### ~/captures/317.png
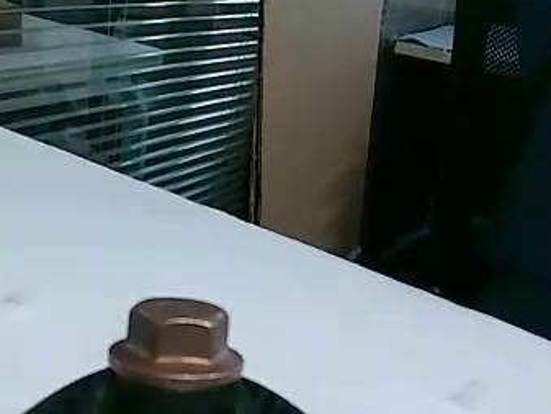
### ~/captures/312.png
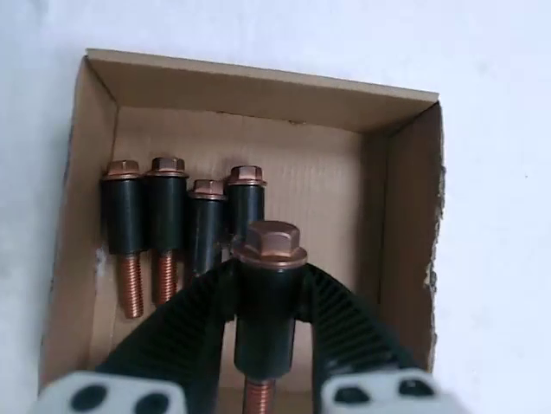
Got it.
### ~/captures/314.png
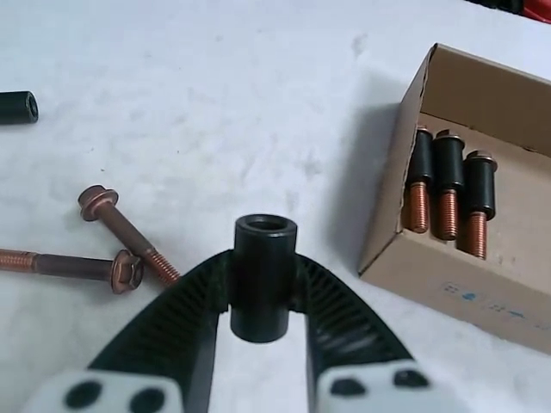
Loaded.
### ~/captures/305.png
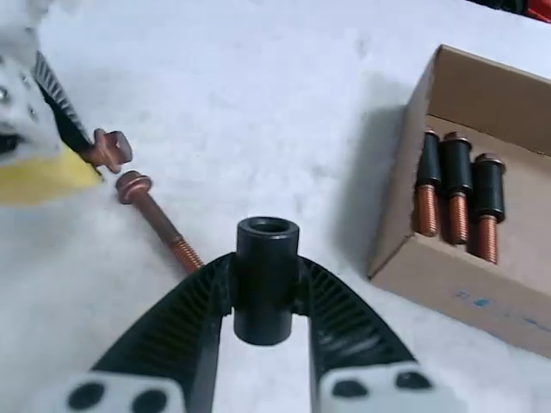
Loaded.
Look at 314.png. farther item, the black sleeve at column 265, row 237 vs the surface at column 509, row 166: the surface at column 509, row 166
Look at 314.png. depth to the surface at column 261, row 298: 12.1 cm
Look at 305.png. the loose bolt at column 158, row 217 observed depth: 19.9 cm
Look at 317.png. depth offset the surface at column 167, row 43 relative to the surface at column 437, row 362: 75.4 cm
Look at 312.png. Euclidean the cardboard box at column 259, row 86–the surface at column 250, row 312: 8.9 cm
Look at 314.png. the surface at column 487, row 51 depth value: 33.2 cm
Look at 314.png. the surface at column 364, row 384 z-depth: 7.6 cm
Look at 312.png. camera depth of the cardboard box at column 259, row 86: 15.7 cm
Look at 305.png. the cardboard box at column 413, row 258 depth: 17.0 cm
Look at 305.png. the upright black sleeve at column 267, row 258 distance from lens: 11.7 cm
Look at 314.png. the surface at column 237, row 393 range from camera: 16.8 cm
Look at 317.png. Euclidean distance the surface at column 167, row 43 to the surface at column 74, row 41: 18.4 cm
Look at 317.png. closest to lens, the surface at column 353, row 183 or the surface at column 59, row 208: the surface at column 59, row 208
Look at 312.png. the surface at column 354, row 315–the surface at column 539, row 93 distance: 20.6 cm
